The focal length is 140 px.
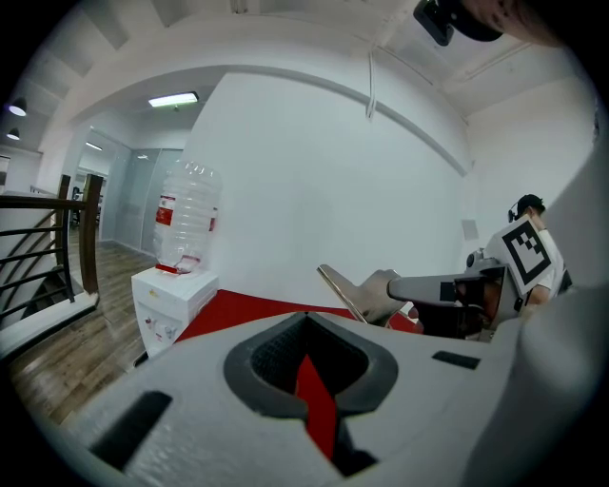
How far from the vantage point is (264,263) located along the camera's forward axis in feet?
2.348

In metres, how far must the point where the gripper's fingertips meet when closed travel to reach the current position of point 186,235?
0.575

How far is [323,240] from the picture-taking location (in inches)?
29.57

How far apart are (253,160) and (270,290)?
0.695 meters

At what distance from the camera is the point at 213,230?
0.662 m

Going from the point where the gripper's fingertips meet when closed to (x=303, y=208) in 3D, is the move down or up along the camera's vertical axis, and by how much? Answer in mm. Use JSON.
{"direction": "up", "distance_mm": 226}

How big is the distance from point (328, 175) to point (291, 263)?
0.515 meters

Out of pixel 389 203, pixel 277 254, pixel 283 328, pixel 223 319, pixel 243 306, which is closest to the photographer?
pixel 283 328

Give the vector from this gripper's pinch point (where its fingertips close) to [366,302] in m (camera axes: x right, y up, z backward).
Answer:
(0.071, -0.024, -0.058)

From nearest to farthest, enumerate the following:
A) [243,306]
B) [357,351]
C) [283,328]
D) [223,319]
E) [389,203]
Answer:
[357,351], [283,328], [223,319], [243,306], [389,203]

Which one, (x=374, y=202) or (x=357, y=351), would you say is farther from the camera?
(x=374, y=202)

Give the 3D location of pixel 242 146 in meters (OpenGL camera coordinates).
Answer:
(-0.336, 0.516, -0.645)

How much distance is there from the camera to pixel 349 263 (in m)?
0.786

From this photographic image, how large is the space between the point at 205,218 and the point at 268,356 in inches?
23.58

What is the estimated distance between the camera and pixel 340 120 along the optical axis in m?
0.718

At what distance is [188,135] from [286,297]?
1110 millimetres

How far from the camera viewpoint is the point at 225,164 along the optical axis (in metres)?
0.640

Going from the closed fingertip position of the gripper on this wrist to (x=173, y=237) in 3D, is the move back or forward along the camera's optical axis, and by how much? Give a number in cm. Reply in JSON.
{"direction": "forward", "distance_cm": 30.8}

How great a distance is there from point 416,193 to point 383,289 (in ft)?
3.397

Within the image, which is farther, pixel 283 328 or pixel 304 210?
pixel 304 210

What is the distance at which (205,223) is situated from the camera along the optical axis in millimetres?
505

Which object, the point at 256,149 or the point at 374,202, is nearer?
the point at 256,149

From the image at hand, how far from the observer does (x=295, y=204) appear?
0.714 metres

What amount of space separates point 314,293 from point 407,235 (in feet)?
2.353

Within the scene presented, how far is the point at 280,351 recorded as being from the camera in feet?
0.230

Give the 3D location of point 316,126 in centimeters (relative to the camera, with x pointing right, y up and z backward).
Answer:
(6.5, 67.1, -69.9)

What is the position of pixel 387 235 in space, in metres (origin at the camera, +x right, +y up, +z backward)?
(0.508, 0.044, -0.812)
